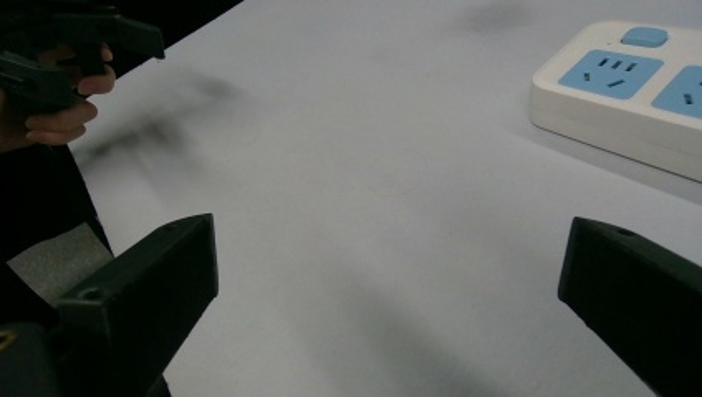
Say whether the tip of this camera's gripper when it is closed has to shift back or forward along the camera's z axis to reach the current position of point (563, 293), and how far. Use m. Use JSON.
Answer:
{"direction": "back", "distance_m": 0.021}

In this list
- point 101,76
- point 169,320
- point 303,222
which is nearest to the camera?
point 169,320

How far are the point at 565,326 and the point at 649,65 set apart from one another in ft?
0.440

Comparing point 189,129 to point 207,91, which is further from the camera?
point 207,91

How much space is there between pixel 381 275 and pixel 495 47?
0.200 metres

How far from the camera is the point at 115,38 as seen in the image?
0.301 metres

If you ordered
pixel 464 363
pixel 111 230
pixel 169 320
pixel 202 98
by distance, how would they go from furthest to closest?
pixel 202 98 > pixel 111 230 > pixel 464 363 > pixel 169 320

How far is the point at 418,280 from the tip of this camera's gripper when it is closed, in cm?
7.3

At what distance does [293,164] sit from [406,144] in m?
0.081

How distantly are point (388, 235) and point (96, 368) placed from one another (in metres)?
0.150

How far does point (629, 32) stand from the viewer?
0.190 m

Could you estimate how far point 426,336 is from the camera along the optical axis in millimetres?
155

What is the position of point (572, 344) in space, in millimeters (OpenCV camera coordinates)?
(84, 56, 136)

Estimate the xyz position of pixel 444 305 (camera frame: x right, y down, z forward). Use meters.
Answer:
(0.042, 0.048, 0.161)

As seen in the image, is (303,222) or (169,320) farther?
(303,222)

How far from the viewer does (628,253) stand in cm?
7.2

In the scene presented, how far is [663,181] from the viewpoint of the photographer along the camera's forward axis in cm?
16.4

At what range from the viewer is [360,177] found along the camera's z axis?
22.9 centimetres

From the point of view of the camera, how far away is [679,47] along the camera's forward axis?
0.573 feet

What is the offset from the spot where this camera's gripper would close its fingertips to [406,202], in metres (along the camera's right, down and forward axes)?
(0.023, -0.004, 0.092)

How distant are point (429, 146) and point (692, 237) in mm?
130

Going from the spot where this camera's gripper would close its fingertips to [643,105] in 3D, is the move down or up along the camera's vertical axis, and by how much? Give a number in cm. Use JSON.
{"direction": "up", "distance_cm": 4.8}

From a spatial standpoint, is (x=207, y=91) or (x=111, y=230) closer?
(x=111, y=230)

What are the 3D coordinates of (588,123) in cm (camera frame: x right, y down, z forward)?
(12.0, -3.8, 17.9)

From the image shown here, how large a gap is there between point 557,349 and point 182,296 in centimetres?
13.4

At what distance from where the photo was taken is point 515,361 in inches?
5.45

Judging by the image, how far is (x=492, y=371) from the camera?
139mm
